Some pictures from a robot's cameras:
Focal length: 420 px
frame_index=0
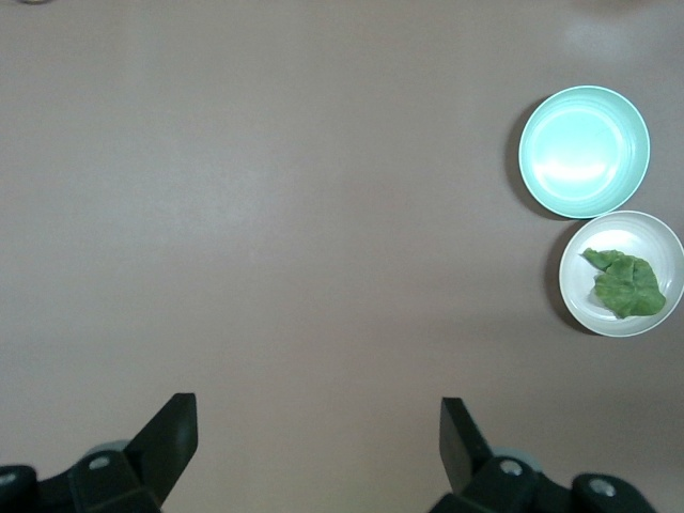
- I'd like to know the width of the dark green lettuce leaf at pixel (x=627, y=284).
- Roughly 9.4cm
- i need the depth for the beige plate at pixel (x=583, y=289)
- Roughly 66.0cm
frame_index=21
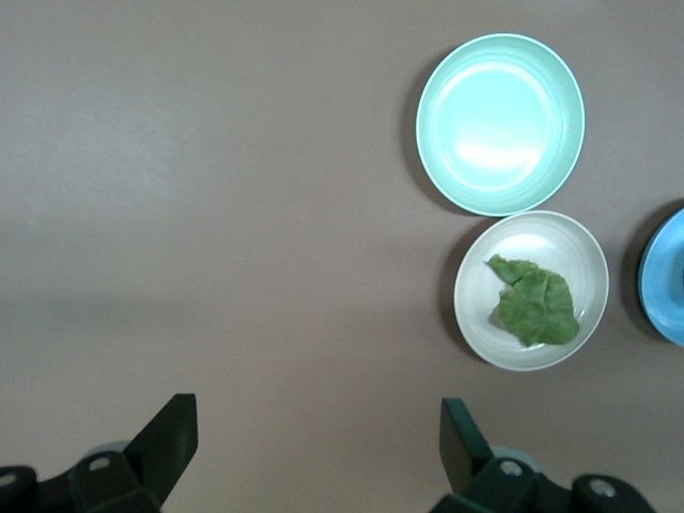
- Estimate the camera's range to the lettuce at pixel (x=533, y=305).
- Roughly 50.0cm
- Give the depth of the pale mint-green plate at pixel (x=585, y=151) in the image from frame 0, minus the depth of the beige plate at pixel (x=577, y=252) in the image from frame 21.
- 13.4cm
